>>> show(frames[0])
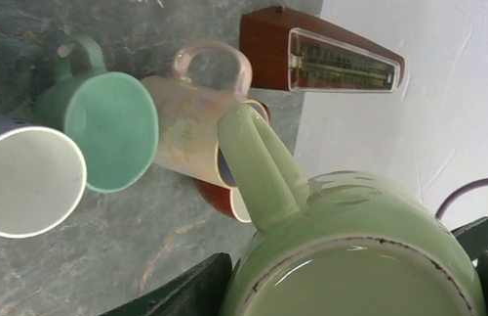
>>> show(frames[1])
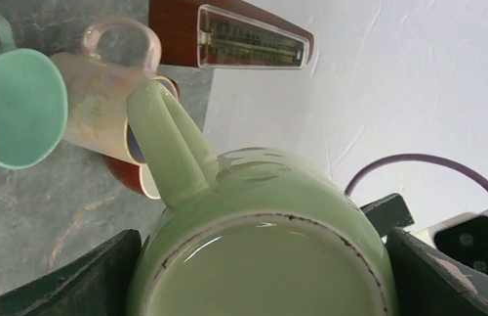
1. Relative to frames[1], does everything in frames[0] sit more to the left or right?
Right.
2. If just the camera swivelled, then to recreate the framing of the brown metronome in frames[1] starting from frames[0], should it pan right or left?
Right.
